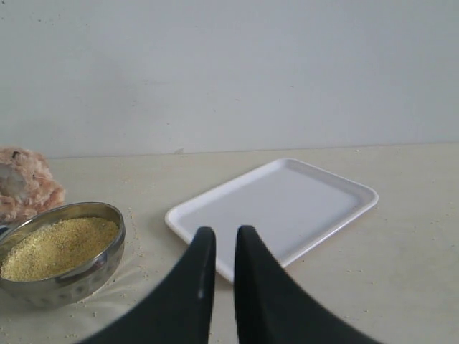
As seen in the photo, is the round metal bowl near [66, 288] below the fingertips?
yes
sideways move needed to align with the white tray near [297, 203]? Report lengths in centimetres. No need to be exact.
right 11
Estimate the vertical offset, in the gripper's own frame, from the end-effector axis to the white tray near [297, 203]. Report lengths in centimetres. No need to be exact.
down 17
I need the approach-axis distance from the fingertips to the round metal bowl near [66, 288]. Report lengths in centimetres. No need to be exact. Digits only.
18
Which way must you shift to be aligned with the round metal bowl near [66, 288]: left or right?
left
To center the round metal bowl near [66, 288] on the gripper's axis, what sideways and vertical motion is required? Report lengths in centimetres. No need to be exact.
left 15, down 17
